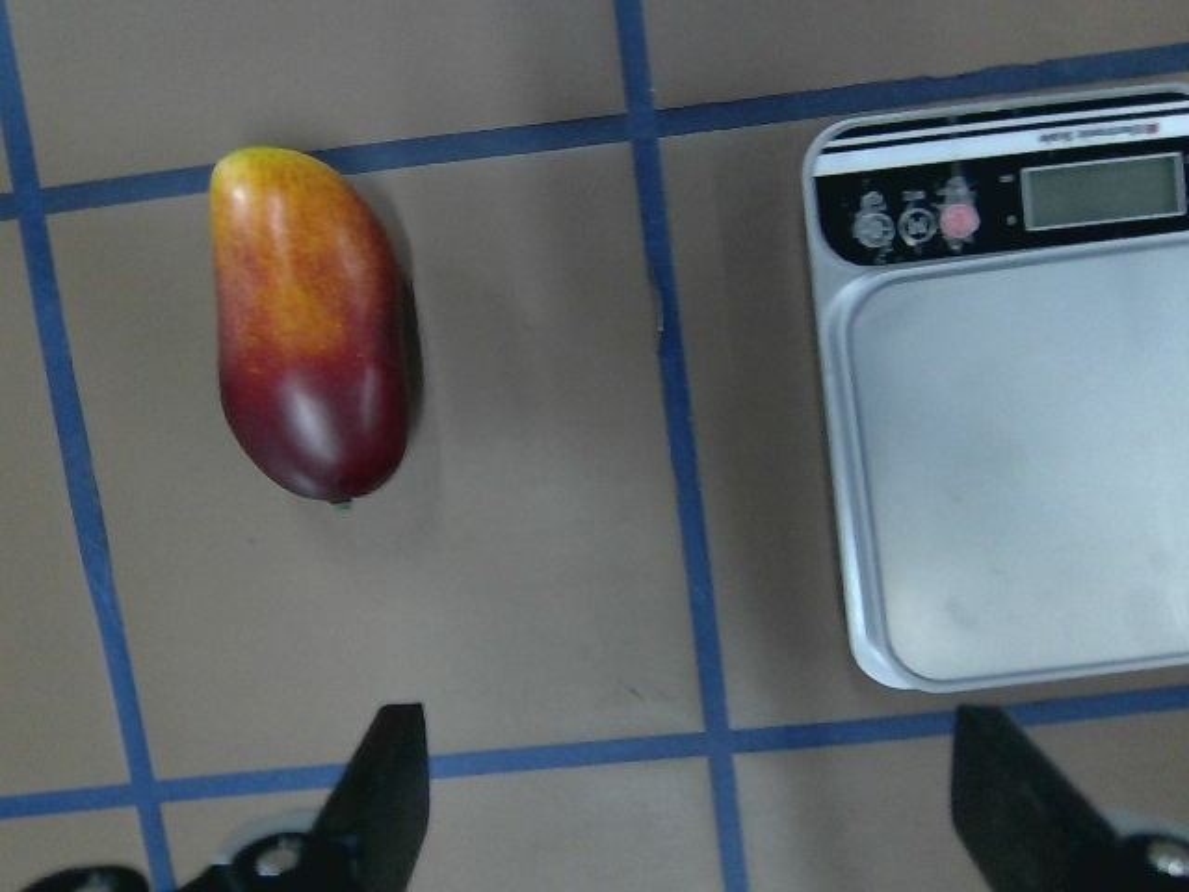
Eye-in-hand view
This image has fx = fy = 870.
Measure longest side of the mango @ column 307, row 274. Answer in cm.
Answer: roughly 11.9 centimeters
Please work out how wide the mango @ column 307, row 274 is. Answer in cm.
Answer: roughly 6.0 centimeters
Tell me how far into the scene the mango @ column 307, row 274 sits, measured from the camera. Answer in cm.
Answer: roughly 28.5 centimeters
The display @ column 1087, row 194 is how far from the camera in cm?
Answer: roughly 29.9 centimeters
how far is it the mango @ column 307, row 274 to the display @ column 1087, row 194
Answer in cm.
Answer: roughly 26.6 centimeters
